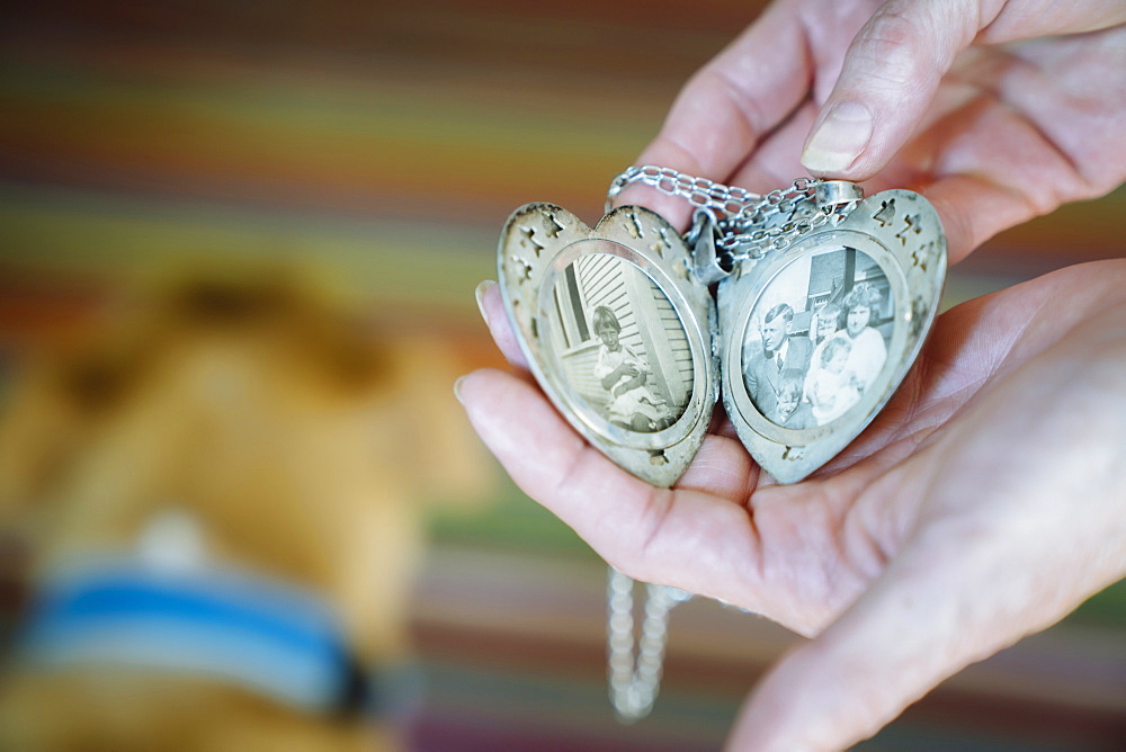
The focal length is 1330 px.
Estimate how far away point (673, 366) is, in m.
0.24
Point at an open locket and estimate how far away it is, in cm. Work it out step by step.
Pixel: (741, 339)
Opposite edges: (518, 336), (930, 322)
Apparent size = √((930 − 518)² + (336 − 322)²) = 412 px
Physical size ≈ 7.1 cm
Distance from the camera = focal length × physical size ÷ apparent size = 1330 × 7.1 ÷ 412 = 22.9 cm
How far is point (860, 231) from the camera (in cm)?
23.0
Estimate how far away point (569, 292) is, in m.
0.23
